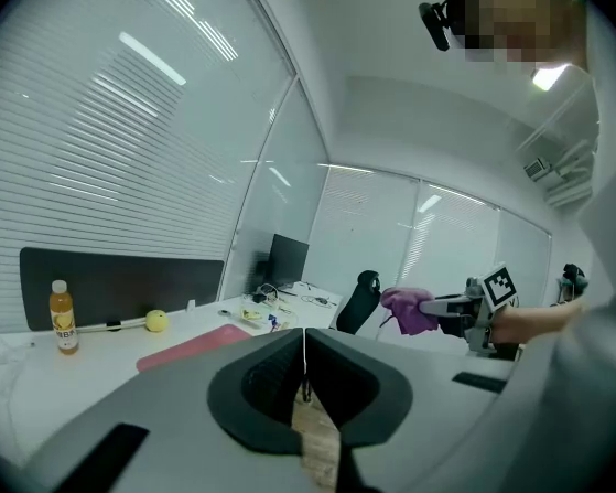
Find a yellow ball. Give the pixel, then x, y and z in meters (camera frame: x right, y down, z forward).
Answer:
[154,320], at (-0.514, 0.249, 0.410)

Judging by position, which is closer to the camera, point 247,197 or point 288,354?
point 288,354

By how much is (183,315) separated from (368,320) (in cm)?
179.8

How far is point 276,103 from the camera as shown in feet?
2.732

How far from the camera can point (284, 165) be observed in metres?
1.144

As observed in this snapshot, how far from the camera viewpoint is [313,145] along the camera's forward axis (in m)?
1.489

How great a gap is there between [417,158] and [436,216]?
2.582 feet

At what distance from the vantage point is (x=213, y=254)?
2.475 ft

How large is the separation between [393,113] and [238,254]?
273.9 cm

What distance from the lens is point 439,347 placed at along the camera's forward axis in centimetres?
148.4

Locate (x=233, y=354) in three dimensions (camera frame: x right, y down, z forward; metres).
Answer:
(-0.036, 0.052, 0.068)

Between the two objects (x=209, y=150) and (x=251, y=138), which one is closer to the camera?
(x=209, y=150)

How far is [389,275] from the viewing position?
1.762 metres

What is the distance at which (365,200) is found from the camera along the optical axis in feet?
6.278

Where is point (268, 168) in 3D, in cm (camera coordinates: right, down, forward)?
(-24.8, -49.4, 97.7)

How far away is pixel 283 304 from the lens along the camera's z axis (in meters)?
1.120

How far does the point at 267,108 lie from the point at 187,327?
3.844ft

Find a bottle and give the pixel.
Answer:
(61, 315)

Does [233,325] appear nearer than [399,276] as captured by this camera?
Yes
